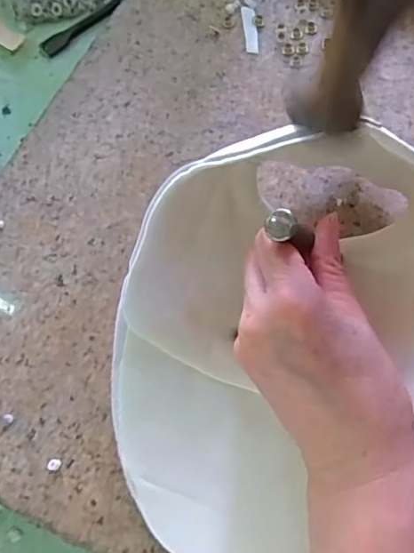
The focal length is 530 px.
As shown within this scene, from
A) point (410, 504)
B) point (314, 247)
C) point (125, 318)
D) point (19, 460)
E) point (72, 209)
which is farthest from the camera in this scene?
point (72, 209)

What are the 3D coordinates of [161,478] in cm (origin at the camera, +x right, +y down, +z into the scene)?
(-2.1, 10.1, 28.3)

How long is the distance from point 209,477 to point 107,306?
11.9 centimetres

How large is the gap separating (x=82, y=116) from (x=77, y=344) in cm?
16.6

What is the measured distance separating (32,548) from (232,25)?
364 millimetres

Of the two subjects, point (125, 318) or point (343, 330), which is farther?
point (125, 318)

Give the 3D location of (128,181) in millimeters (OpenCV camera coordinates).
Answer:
(-51, -65, 363)

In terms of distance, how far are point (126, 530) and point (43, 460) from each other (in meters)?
0.060

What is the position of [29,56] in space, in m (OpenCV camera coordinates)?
(-0.144, -0.184, 0.451)

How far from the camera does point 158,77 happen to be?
38.7 cm

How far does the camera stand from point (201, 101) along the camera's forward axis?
37.2 cm

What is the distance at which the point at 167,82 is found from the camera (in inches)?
15.12

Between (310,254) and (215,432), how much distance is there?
4.21 inches

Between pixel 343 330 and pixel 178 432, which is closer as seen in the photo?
pixel 343 330

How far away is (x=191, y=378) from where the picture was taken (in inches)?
11.43

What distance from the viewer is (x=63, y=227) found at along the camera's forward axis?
0.362m

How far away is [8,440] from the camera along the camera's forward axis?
1.059 ft

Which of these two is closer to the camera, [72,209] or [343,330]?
[343,330]

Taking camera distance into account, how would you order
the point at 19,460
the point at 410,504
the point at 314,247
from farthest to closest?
the point at 19,460 → the point at 314,247 → the point at 410,504

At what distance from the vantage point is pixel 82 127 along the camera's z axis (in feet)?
1.268

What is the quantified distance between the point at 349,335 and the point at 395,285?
78 millimetres

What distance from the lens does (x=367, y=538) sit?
203mm

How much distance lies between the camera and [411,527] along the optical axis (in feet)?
0.664
